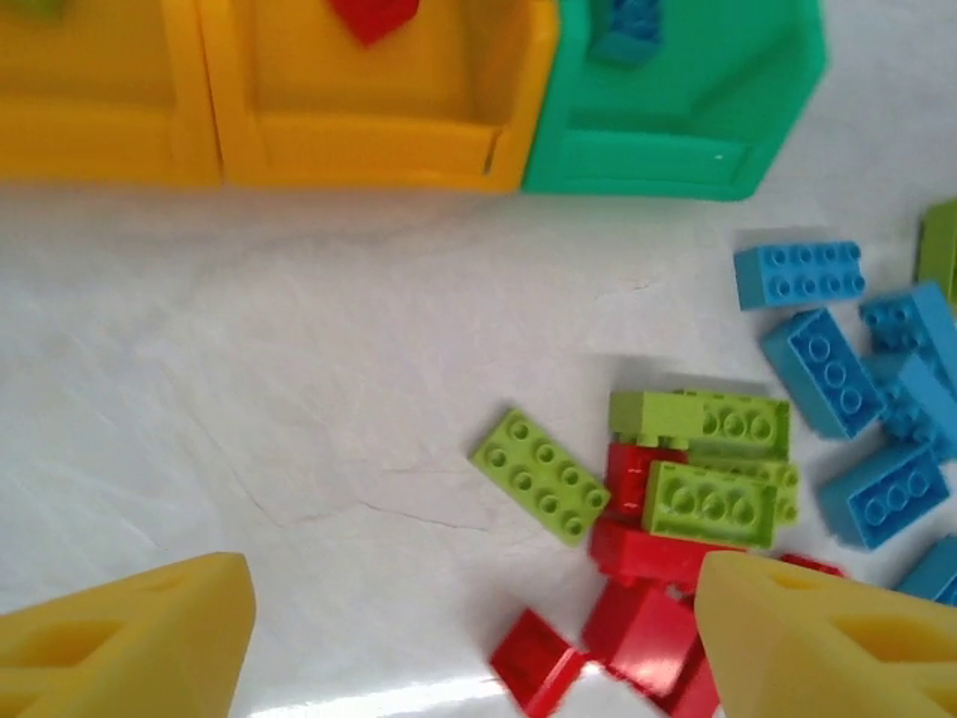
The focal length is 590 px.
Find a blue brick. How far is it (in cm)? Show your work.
Position in the image: (809, 352)
Endpoints: (789, 320), (859, 433)
Size in pixels = sqrt((859 - 789)^2 + (433 - 320)^2) = 133 px
True size ≈ 6.8 cm
Depth = focal length * true size / size in pixels = 590 * 6.8 / 133 = 30.2 cm
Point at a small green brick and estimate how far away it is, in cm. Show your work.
Position in the image: (519, 456)
Endpoints: (492, 433), (593, 521)
Size in pixels = sqrt((593 - 492)^2 + (521 - 433)^2) = 134 px
True size ≈ 6.3 cm
Depth = focal length * true size / size in pixels = 590 * 6.3 / 134 = 27.7 cm
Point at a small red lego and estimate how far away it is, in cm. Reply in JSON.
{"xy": [536, 664], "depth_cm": 23.6}
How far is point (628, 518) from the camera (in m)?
0.269
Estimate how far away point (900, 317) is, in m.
0.312
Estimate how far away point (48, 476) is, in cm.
22.7
